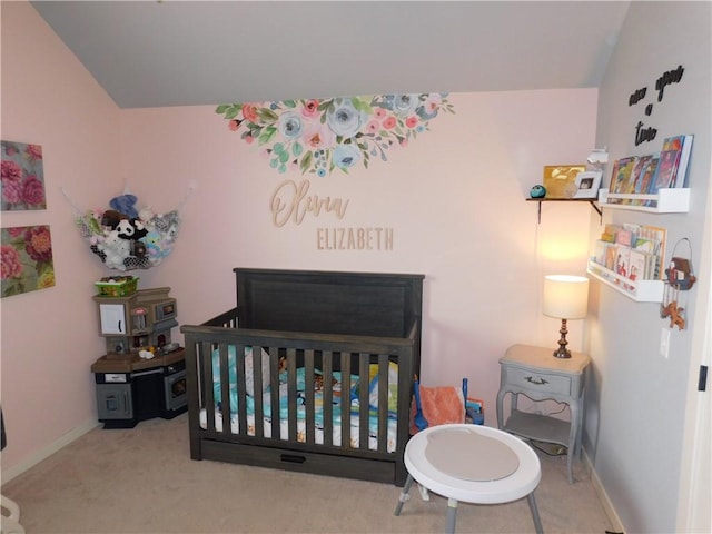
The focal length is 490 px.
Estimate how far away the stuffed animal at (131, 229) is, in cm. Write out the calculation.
Opposite edges: (114, 229), (148, 230)
Real size ≈ 21.0 cm
Size in pixels = √((148 − 114)² + (230 − 229)²) = 34 px
Distance from the camera = focal length × real size ÷ size in pixels = 490 × 21.0 ÷ 34 = 302.6 cm
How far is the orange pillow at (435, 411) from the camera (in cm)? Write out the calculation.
Opposite edges: (411, 411), (465, 411)
Real size ≈ 30.7 cm
Size in pixels = 465 − 411 = 54 px
Distance from the camera = focal length × real size ÷ size in pixels = 490 × 30.7 ÷ 54 = 278.6 cm
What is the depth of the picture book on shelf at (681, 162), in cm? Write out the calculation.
Opposite edges: (681, 135), (673, 187)
Real size ≈ 17.3 cm
Size in pixels = √((681 − 673)² + (187 − 135)²) = 53 px
Distance from the camera = focal length × real size ÷ size in pixels = 490 × 17.3 ÷ 53 = 159.9 cm
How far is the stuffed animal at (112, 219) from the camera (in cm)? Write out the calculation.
Opposite edges: (101, 223), (126, 217)
Real size ≈ 16.4 cm
Size in pixels = √((126 − 101)² + (223 − 217)²) = 26 px
Distance from the camera = focal length × real size ÷ size in pixels = 490 × 16.4 ÷ 26 = 309.1 cm
